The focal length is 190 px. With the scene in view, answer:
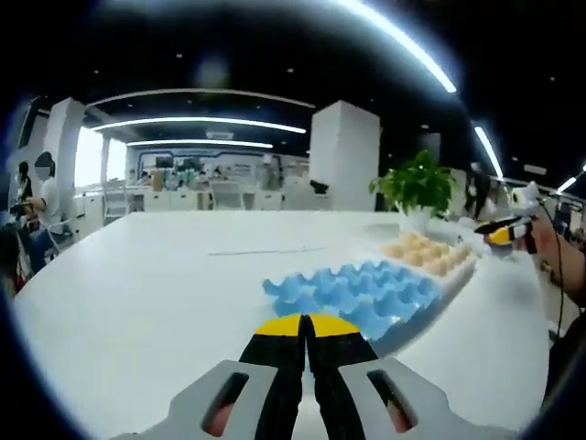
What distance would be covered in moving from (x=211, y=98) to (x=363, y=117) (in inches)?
123.43

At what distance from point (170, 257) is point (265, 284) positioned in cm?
24.6

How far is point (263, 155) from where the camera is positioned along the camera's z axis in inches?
200.65

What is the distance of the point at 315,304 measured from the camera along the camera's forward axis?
200 mm

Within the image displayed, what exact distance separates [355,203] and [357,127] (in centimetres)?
141.9

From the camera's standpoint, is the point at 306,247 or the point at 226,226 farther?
the point at 226,226

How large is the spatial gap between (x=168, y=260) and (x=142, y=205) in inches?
102.55

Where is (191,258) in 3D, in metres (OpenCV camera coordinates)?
(-0.221, 0.072, 0.341)

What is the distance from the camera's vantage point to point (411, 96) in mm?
2505

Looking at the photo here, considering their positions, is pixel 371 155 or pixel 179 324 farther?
pixel 371 155

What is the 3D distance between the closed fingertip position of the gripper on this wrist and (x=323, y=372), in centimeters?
7.2

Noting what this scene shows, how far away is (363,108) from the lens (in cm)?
332.7

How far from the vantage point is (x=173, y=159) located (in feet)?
14.27

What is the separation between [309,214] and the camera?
0.97 meters

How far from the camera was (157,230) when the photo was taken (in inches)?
19.05

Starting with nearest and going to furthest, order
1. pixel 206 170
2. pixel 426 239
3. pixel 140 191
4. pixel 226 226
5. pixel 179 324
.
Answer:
pixel 179 324, pixel 426 239, pixel 226 226, pixel 140 191, pixel 206 170

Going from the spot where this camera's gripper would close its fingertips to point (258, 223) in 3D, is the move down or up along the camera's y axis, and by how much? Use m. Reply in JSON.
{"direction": "up", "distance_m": 0.050}

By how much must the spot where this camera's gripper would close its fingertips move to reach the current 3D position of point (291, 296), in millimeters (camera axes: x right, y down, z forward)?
(-10, 36, 95)

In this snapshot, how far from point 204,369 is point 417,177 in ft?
2.60

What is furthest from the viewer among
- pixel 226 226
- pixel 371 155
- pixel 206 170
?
pixel 206 170

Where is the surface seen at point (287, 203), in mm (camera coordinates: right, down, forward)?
(-153, -212, 2144)

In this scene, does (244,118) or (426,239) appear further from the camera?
(244,118)

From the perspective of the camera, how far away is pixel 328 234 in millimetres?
631

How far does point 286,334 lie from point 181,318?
0.585 ft

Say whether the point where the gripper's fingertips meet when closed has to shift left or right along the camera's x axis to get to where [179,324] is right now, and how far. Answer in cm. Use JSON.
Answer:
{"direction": "left", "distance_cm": 13.6}

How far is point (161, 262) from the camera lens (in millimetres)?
301

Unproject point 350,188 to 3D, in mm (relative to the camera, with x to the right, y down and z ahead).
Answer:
(852, -612, 3325)
